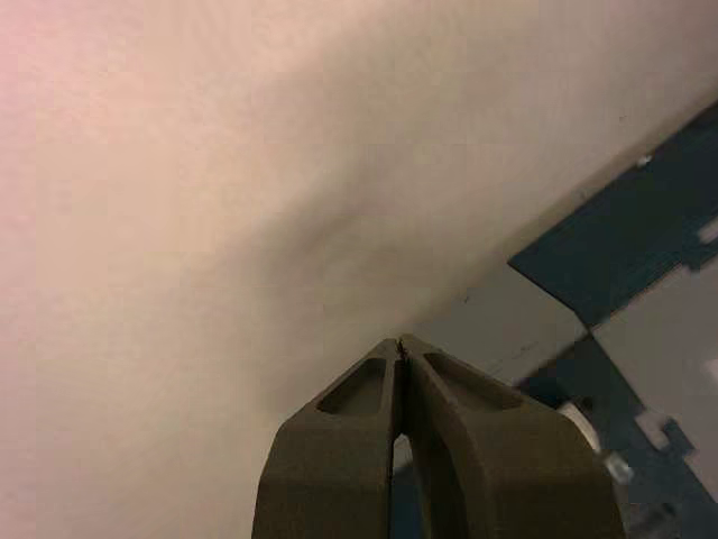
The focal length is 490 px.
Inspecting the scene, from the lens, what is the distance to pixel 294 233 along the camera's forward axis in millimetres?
234

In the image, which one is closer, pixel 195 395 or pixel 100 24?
pixel 100 24

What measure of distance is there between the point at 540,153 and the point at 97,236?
214 millimetres

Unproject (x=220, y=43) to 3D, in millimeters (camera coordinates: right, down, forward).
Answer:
(-60, -99, 212)

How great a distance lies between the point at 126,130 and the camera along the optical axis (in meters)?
0.22

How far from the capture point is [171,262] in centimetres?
23.8

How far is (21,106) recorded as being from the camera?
21.9cm

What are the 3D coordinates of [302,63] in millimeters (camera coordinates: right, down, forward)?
(-25, -91, 214)

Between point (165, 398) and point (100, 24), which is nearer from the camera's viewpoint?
point (100, 24)

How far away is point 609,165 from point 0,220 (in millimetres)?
291

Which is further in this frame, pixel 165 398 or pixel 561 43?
pixel 165 398

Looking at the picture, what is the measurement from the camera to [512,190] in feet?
0.75

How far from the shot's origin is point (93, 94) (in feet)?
0.71

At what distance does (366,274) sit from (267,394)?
0.274 ft

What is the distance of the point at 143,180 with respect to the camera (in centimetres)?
22.8

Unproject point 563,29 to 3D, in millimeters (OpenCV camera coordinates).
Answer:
(90, -105, 210)

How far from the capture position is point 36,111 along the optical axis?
22.0 centimetres

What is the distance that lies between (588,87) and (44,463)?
0.34 meters

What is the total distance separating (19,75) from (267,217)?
12.5 cm

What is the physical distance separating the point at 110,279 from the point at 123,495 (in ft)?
0.42

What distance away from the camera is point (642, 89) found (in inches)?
8.54
